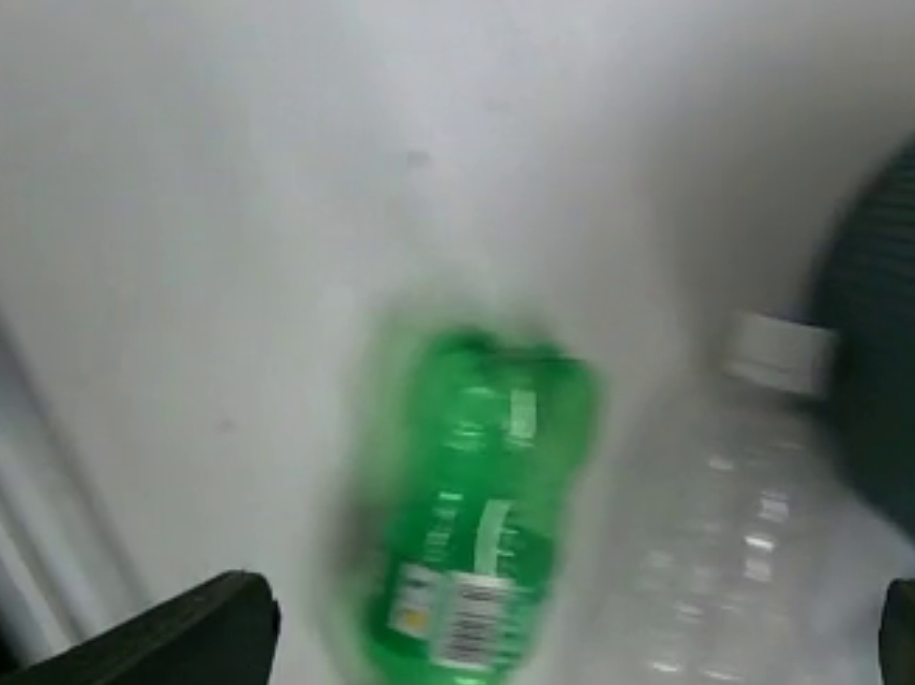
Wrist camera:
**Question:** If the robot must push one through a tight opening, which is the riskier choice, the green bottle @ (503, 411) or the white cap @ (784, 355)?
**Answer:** the green bottle

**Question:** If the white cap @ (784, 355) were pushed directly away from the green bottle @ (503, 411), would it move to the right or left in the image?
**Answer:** right

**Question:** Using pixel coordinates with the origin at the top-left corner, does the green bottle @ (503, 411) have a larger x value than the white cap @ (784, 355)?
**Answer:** no

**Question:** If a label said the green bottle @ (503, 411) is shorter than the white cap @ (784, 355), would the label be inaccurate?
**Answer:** yes

